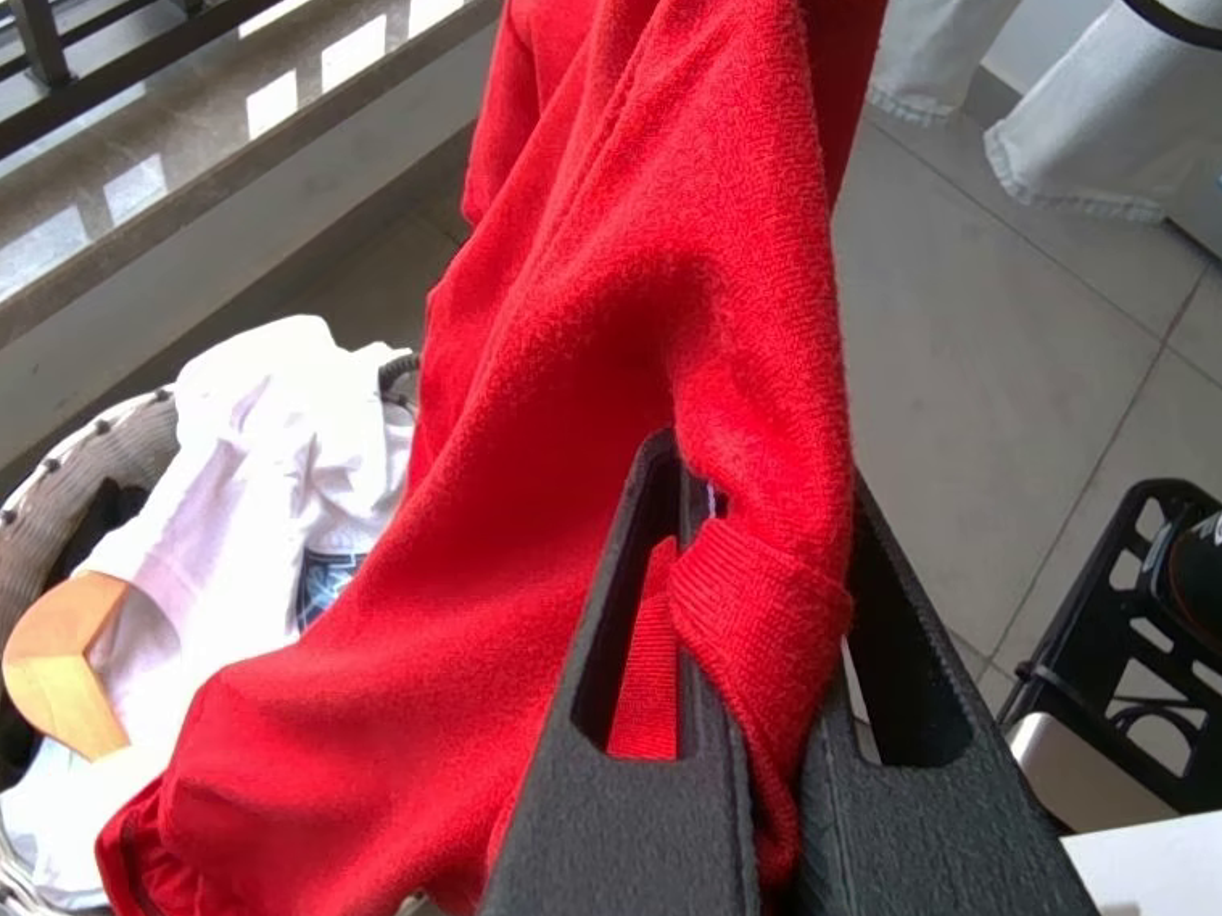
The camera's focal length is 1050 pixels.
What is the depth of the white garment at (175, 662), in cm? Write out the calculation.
Physical size ≈ 37.5 cm
Opposite edges: (53, 901), (337, 346)
Size in the image = √((337 - 53)² + (901 - 346)²) = 623 px
Distance from the camera = focal length · physical size / size in the image = 1050 · 37.5 / 623 = 63.2 cm
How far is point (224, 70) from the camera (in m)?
0.910
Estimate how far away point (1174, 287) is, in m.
1.525
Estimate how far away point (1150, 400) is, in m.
1.424
